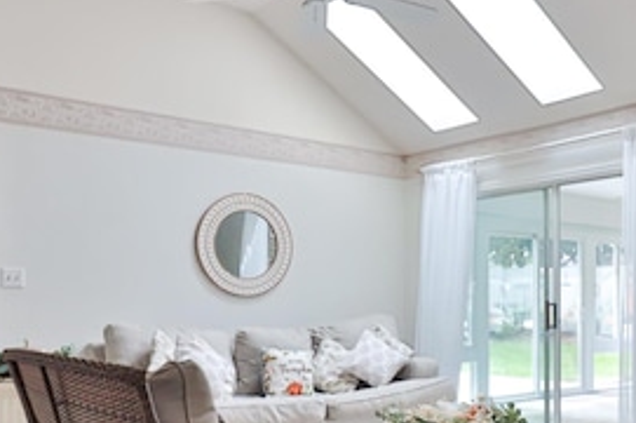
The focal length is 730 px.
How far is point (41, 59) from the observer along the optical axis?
558cm

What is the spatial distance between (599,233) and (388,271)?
2.10m

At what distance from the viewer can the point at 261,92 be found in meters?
6.48

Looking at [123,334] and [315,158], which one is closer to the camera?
[123,334]

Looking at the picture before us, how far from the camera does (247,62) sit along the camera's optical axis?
6.45 meters

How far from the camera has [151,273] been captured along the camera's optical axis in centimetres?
576

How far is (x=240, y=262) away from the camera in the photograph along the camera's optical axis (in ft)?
20.2

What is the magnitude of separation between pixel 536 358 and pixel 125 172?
3560mm

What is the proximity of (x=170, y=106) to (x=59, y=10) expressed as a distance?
93 cm

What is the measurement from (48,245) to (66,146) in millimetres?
710

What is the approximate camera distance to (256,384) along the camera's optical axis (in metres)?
5.40

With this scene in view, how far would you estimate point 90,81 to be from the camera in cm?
574

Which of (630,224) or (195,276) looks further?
(195,276)

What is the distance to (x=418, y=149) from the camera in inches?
277

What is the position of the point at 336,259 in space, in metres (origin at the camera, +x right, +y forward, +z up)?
(0.20, 6.69, -0.45)

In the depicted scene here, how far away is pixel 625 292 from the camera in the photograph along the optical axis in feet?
16.3

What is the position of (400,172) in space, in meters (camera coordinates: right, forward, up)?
(0.83, 7.22, 0.37)

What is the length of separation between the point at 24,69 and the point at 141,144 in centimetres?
87

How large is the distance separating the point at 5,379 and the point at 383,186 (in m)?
3.66

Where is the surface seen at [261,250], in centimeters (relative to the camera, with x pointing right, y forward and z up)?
(-43, 630, -34)

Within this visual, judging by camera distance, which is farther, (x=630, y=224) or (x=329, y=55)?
(x=329, y=55)
